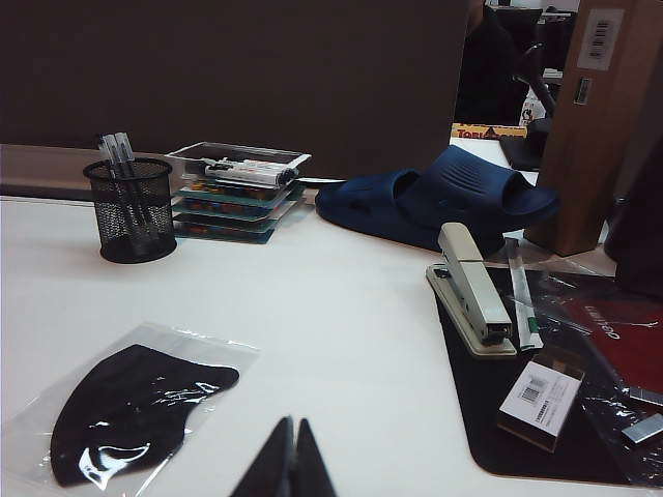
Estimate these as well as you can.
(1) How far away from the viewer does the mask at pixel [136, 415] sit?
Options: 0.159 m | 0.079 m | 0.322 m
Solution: 0.322 m
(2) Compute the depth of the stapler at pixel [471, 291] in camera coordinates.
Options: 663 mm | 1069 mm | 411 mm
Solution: 411 mm
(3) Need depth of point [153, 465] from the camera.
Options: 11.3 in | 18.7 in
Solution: 11.3 in
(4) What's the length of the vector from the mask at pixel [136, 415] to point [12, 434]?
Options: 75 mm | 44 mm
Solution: 75 mm
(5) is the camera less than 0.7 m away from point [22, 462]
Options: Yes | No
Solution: Yes
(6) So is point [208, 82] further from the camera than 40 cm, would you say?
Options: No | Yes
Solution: Yes
